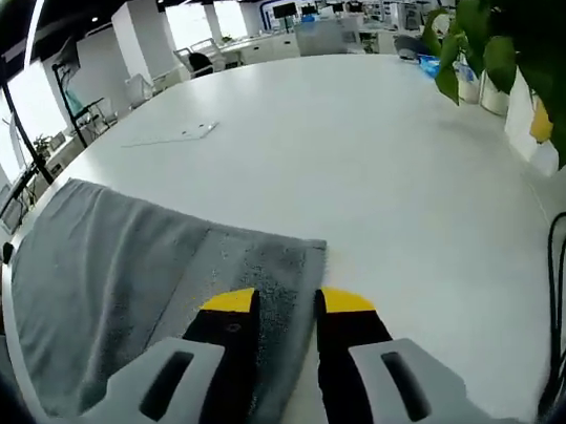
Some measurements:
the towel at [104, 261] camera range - 18 centimetres
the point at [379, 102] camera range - 29 centimetres
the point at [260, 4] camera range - 450 centimetres
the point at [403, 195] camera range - 16 centimetres
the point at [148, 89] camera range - 251 centimetres
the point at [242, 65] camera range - 239 centimetres
